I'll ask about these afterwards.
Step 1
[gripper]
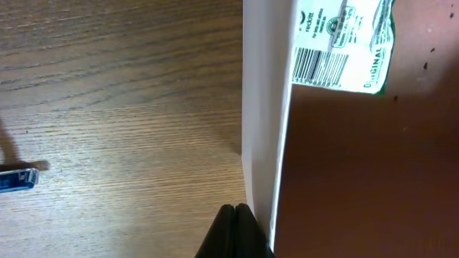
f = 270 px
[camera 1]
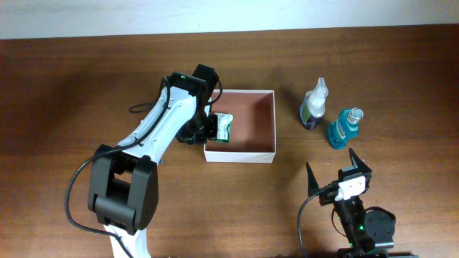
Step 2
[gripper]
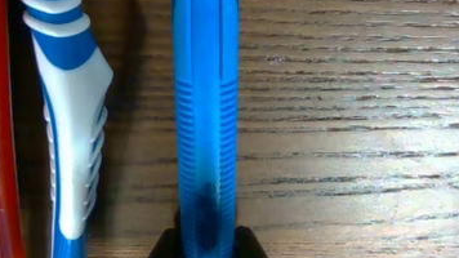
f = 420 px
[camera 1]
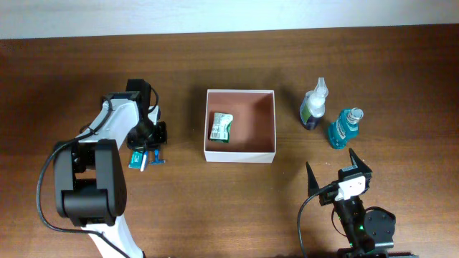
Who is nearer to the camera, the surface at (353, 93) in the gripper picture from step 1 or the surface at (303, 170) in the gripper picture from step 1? The surface at (353, 93) in the gripper picture from step 1.
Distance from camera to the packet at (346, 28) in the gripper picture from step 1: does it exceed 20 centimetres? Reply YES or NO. NO.
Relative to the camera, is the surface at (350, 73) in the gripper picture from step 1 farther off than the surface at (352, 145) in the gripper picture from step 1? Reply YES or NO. NO.
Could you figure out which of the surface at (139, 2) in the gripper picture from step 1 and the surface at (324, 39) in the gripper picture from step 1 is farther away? The surface at (139, 2) in the gripper picture from step 1.
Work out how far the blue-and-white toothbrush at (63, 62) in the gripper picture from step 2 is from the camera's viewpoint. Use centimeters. About 6.3 centimetres.
